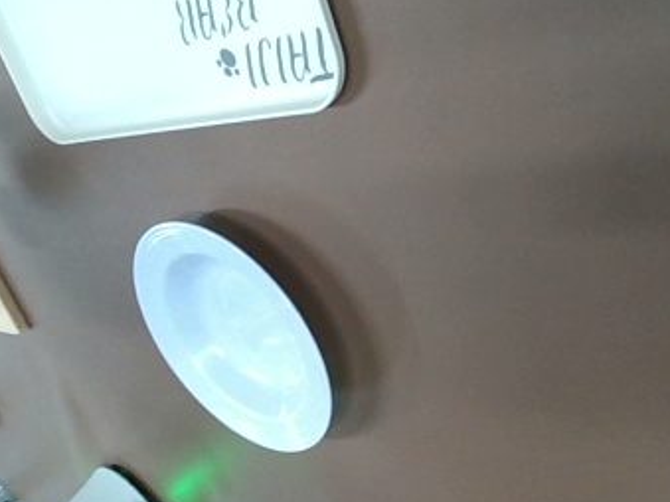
Prompt: Tell me which of the spot at pixel (x=87, y=315) and the spot at pixel (x=372, y=0) sits nearer to the lens.
[a] the spot at pixel (x=87, y=315)
[b] the spot at pixel (x=372, y=0)
Response: b

Prompt: Find the distance between the spot at pixel (x=366, y=161) and the camera.
[a] 0.34 metres
[b] 0.48 metres
Response: b

Prompt: quick check: the spot at pixel (x=451, y=396) or the spot at pixel (x=246, y=390) closer to cam?
[a] the spot at pixel (x=246, y=390)
[b] the spot at pixel (x=451, y=396)
Response: b

